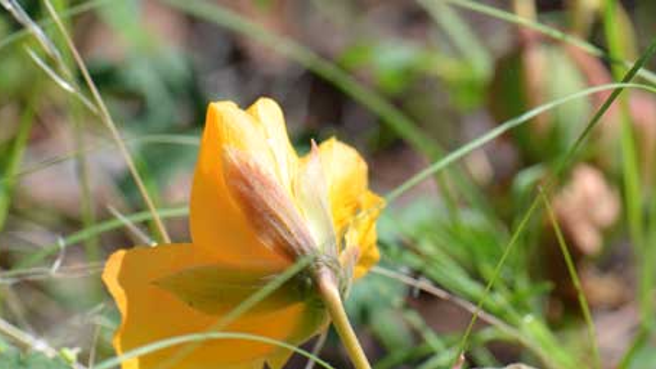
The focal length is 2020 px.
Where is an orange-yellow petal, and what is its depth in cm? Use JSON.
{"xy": [184, 319], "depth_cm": 25.0}
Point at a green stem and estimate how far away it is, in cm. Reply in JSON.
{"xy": [355, 352], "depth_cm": 24.0}
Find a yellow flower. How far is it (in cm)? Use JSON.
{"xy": [244, 252], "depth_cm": 24.8}
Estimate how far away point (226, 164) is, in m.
0.245
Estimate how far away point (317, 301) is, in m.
0.247
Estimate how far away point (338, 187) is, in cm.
26.4
